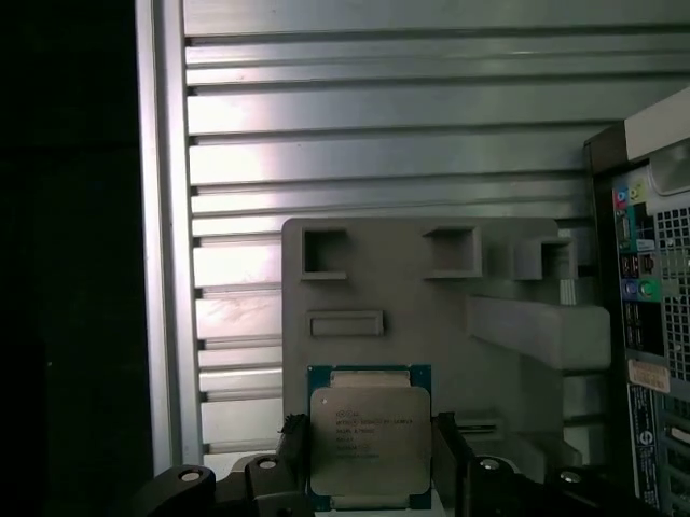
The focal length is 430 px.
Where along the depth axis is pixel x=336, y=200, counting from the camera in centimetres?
33.6
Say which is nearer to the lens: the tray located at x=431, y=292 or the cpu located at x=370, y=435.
cpu
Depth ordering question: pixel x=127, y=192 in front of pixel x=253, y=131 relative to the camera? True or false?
False
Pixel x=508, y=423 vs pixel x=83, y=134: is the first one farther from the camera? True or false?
False
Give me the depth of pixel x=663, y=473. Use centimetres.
31.9
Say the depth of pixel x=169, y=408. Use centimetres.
32.4
